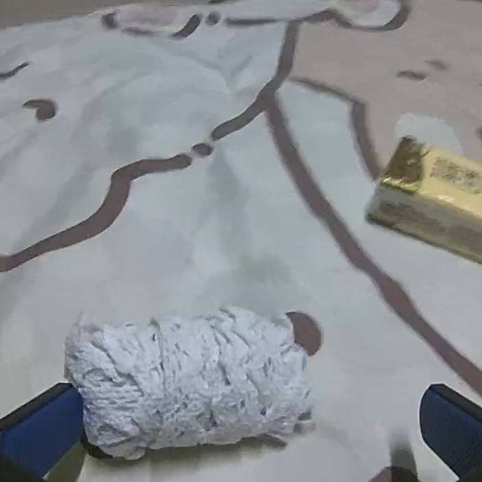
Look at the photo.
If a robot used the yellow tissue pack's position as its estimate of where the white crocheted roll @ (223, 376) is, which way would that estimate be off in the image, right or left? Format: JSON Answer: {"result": "right"}
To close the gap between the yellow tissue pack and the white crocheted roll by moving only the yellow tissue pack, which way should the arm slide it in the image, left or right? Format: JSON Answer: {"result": "left"}
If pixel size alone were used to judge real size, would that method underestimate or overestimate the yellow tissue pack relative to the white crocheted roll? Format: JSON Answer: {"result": "underestimate"}
